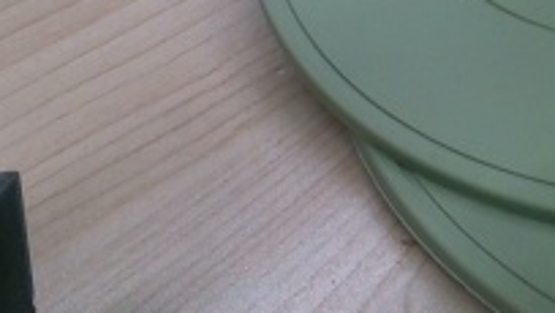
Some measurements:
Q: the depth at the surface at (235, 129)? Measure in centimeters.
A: 14.0 cm
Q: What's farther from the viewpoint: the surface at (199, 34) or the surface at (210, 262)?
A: the surface at (199, 34)
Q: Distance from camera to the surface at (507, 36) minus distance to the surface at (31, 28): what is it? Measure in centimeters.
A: -3.0 cm
